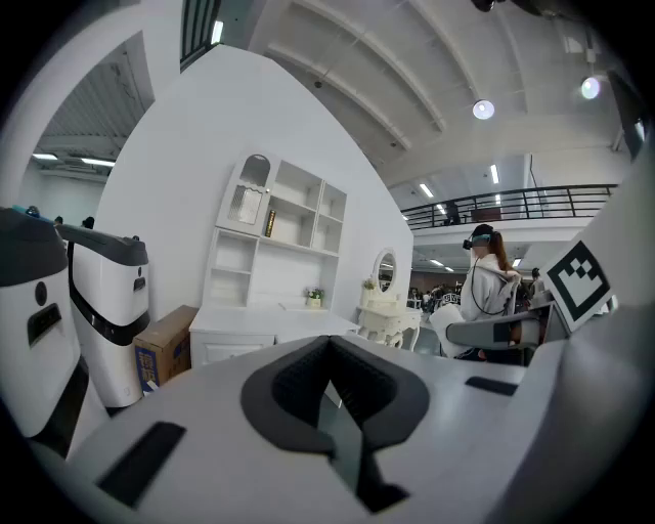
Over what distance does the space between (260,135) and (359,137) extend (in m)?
4.551

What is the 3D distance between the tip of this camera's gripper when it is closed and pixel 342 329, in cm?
92.5

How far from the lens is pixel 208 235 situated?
98.2cm

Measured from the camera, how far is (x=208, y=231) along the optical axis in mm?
979

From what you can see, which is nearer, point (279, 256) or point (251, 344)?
point (251, 344)

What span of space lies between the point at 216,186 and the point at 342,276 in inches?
57.65

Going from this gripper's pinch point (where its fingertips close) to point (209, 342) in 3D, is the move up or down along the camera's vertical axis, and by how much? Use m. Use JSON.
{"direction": "down", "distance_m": 0.295}

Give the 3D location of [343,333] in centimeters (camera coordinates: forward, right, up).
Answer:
(98.0, 10.6, -47.1)

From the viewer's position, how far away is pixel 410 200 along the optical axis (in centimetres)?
534.8

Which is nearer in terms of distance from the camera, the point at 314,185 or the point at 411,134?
the point at 314,185

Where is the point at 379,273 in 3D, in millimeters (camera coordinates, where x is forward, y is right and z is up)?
(2112, 726, -156)

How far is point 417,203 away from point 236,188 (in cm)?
630.5

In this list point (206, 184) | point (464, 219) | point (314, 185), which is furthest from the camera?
point (464, 219)

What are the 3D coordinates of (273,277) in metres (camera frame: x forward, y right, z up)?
(1.282, -0.460, -0.130)

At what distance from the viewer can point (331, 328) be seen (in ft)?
3.066

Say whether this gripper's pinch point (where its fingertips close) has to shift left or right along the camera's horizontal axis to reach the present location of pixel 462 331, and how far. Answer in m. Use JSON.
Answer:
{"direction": "right", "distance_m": 0.147}

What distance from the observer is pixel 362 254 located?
1.891 metres

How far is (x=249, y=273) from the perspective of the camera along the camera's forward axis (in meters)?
0.957

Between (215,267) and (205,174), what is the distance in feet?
2.519

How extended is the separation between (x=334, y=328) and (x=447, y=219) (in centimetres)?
505.6

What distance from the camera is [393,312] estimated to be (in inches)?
68.34

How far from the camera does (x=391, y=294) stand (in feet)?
7.456

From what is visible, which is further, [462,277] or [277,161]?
[462,277]

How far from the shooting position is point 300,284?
1.427 m

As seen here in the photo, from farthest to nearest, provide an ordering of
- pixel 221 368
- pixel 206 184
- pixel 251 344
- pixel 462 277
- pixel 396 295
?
pixel 462 277 → pixel 396 295 → pixel 206 184 → pixel 251 344 → pixel 221 368

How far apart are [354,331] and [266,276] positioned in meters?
0.820

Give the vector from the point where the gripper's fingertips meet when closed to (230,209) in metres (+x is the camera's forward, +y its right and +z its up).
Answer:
(0.754, -0.622, 0.394)
